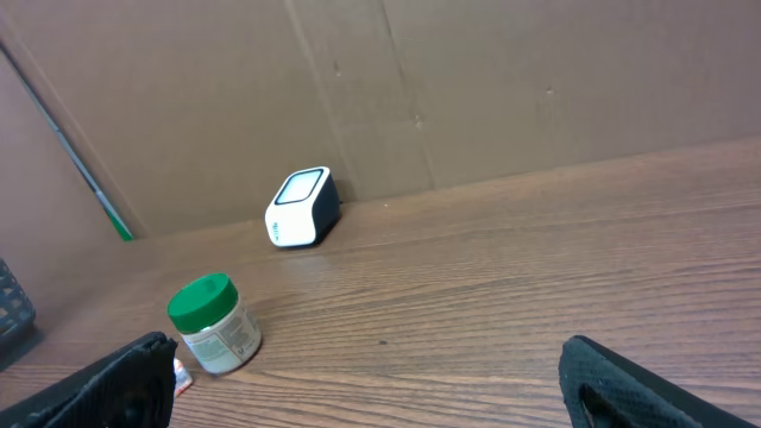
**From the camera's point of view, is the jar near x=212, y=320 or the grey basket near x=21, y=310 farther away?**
That would be the grey basket.

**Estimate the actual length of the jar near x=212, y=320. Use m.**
Around 0.101 m, longest side.

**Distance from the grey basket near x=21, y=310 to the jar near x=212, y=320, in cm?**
The distance is about 44.6 cm.

